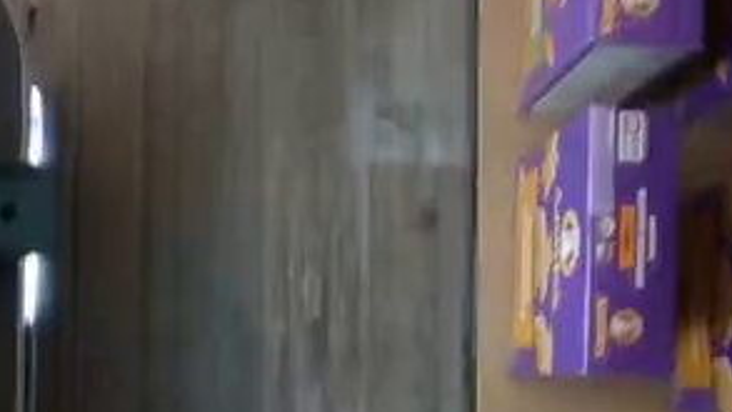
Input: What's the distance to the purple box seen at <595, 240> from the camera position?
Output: 76.5 cm.
